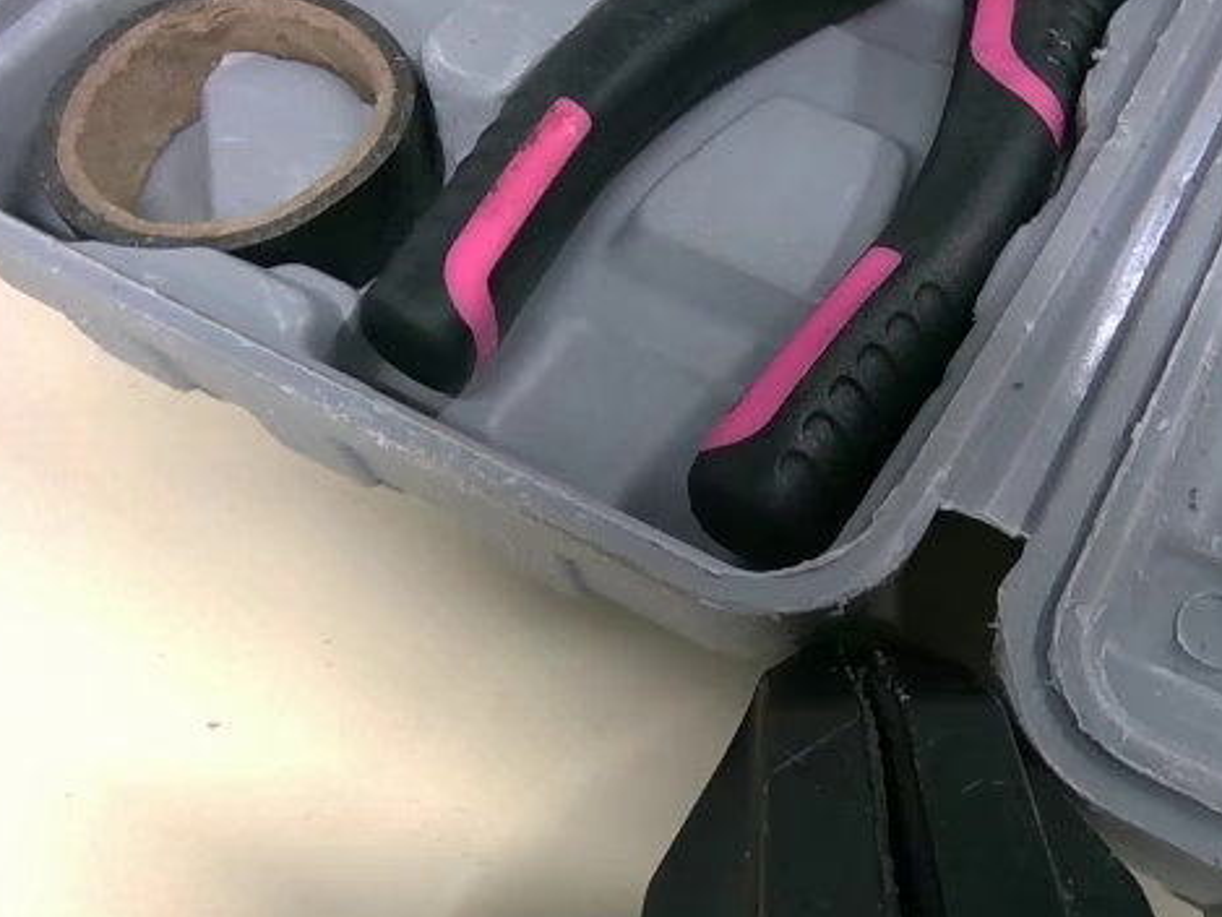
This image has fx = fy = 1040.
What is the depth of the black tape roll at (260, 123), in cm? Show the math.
Physical size ~ 3.9 cm
Edges: (56, 91), (436, 152)
Size in pixels = sqrt((436 - 56)**2 + (152 - 91)**2) = 385 px
Depth = focal length * physical size / size in pixels = 1040 * 3.9 / 385 = 10.5 cm
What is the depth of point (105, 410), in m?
0.110
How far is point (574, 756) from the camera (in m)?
0.098
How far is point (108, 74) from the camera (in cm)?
10.8
